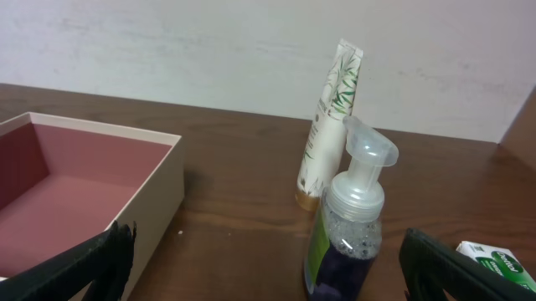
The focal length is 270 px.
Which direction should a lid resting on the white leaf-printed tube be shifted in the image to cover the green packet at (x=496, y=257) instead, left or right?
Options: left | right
right
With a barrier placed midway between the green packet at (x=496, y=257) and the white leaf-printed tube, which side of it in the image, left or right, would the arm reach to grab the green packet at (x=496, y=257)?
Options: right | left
right
